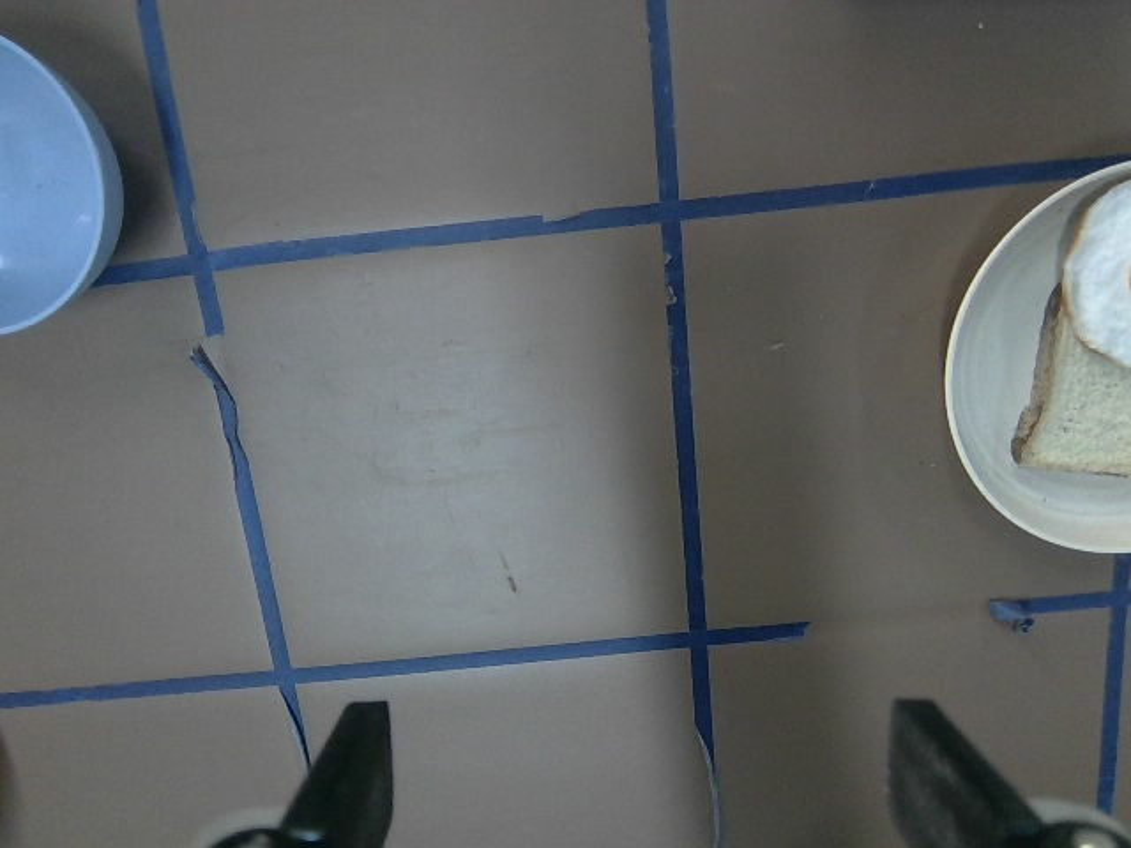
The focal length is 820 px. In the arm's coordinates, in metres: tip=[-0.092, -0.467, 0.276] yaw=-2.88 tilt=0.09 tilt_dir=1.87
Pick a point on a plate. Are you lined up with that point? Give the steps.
Plate: at (1078, 511)
Going straight down, the gripper lands at: (594, 427)
Offset right in the picture ≈ 0.259 m
Offset up in the picture ≈ -0.052 m
Picture right, in the arm's axes = (cos(yaw), sin(yaw)) = (cos(-2.88), sin(-2.88)) = (-0.966, -0.259)
Picture up, in the arm's axes = (-sin(yaw), cos(yaw)) = (0.259, -0.966)
Move = offset right × picture right + offset up × picture up = 0.259 × (-0.966, -0.259) + (-0.052) × (0.259, -0.966) = (-0.264, -0.017) m
Goal = tip + move = (-0.092, -0.467) + (-0.264, -0.017) = (-0.356, -0.484) m
Distance to move = √((-0.264)² + (-0.017)²) = 0.265 m
Lined up (within 0.02 m)? 0.265 ≥ 0.02, so no
